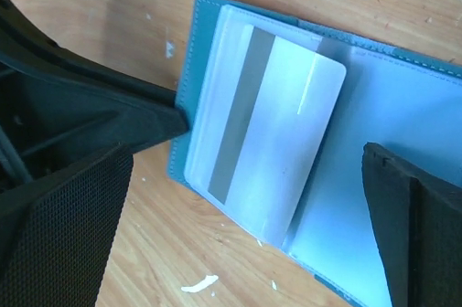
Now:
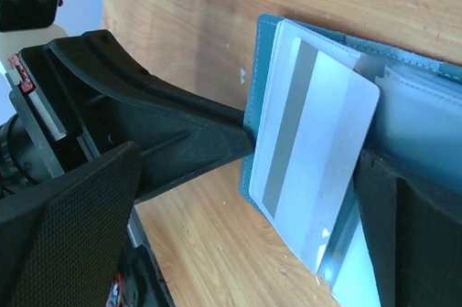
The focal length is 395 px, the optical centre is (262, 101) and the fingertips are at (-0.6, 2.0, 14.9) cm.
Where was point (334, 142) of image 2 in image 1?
[296, 123]
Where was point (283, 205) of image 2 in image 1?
[236, 190]
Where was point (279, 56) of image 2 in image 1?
[226, 39]
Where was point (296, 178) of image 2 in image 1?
[253, 163]
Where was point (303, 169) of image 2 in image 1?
[260, 153]
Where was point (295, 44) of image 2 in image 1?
[247, 30]
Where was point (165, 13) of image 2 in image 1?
out of view
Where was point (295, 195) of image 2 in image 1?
[253, 180]
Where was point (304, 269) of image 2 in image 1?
[244, 234]
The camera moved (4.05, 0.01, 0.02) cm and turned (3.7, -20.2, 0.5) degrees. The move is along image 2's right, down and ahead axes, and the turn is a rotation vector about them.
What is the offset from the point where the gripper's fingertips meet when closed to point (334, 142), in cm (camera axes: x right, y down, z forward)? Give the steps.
Match in image 1: (296, 123)
Lens distortion: small
With the camera's turn undone = (296, 123) rotated by (-3.7, 20.2, -0.5) degrees = (448, 152)
Parallax in x = 448 - 334 = 114 px
Pixels from centre = 448 - 262 = 186 px
Depth = (focal length · move right - pixels from centre · move ahead) / parallax = (395 · 4.05 - 186 · 0.02) / 114 = (1599.75 - 3.72) / 114 = 1596.03 / 114 = 14.0 cm
Right of the camera = (x - centre x) · depth / focal length = (334 - 262) · 14.0 / 395 = 2.6 cm
Down from the camera = (y - centre y) · depth / focal length = (142 - 101) · 14.0 / 395 = 1.5 cm
Offset = (right, down, depth) - fingertips = (2.6, 1.5, 14.0) - (-0.6, 2.0, 14.9) = (3.2, -0.5, -0.9) cm
Between the fingers? maybe
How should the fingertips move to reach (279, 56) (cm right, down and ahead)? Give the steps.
Match in image 1: (226, 39)
Lens distortion: small
With the camera's turn undone = (226, 39) rotated by (-3.7, 20.2, -0.5) degrees = (367, 63)
Parallax in x = 367 - 279 = 88 px
Pixels from centre = 367 - 262 = 105 px
Depth = (focal length · move right - pixels from centre · move ahead) / parallax = (395 · 4.05 - 105 · 0.02) / 88 = (1599.75 - 2.1) / 88 = 1597.65 / 88 = 18.2 cm
Right of the camera = (x - centre x) · depth / focal length = (279 - 262) · 18.2 / 395 = 0.8 cm
Down from the camera = (y - centre y) · depth / focal length = (56 - 101) · 18.2 / 395 = -2.1 cm
Offset = (right, down, depth) - fingertips = (0.8, -2.1, 18.2) - (-0.6, 2.0, 14.9) = (1.4, -4.1, 3.3) cm
Between the fingers? no
